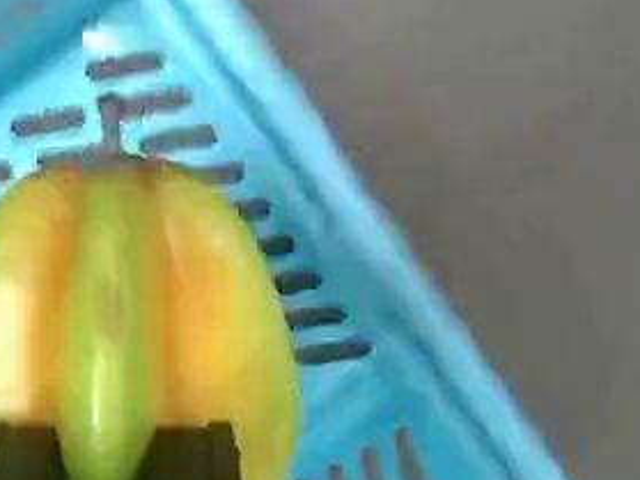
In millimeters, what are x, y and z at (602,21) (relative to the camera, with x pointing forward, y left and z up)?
(415, -123, 97)

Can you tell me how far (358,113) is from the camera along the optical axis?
422 millimetres

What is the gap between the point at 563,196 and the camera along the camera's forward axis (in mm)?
439

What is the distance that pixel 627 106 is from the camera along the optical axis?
0.427 metres

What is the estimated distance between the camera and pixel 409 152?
1.407 feet

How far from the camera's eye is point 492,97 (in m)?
0.422

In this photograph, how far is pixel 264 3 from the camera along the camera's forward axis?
404 mm

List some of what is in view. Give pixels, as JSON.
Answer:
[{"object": "yellow star fruit", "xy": [111, 315]}]

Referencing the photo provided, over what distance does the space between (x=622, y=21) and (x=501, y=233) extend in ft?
0.356

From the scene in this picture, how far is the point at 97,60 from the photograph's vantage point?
1.329ft

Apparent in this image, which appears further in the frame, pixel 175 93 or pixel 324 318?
pixel 324 318

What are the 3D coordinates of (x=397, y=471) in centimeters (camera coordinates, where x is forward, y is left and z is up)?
(41.9, -3.3, -10.4)

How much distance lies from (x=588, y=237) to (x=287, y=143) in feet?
0.803

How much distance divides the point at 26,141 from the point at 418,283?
9.36 inches

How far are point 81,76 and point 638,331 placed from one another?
0.966ft

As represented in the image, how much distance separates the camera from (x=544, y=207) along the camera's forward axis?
440 mm
